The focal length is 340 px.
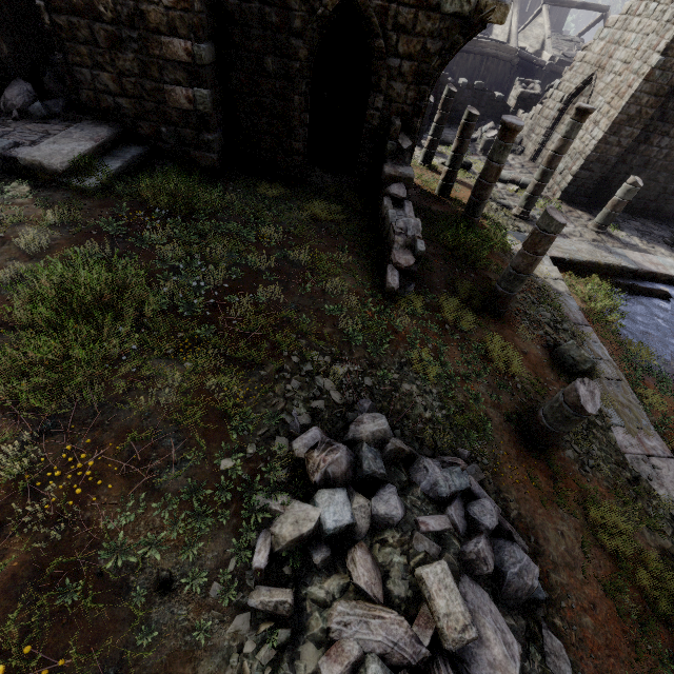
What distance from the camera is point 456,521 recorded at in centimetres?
418

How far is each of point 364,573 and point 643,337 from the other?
1166cm

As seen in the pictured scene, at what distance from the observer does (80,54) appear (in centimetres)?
711

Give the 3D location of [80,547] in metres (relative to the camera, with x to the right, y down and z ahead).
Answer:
(-2.26, 1.85, 2.96)

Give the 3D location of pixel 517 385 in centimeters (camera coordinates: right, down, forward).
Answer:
(365, 99, 681)

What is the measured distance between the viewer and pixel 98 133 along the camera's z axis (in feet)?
24.7

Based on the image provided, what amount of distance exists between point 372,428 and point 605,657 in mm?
3948

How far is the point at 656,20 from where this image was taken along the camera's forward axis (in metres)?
12.5

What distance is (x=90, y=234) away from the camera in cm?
571

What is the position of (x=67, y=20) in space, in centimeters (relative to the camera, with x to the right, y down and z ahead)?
(-537, -631, 672)

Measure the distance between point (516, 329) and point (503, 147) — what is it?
15.5 feet

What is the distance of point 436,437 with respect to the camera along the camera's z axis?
5.25m

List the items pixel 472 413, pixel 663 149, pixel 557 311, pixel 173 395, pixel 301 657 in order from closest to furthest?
pixel 301 657
pixel 173 395
pixel 472 413
pixel 557 311
pixel 663 149

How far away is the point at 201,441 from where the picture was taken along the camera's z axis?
3.73 m

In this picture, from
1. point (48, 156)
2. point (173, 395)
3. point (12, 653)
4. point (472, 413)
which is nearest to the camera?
point (12, 653)

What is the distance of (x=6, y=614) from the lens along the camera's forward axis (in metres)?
2.59

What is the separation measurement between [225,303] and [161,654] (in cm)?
413

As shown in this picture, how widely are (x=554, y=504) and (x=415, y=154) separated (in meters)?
17.1

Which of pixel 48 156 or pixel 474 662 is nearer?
pixel 474 662

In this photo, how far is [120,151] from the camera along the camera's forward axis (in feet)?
25.6

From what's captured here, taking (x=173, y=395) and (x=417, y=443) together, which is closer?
(x=173, y=395)

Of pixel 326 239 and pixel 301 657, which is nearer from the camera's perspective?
pixel 301 657

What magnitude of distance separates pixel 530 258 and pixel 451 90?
34.7 ft
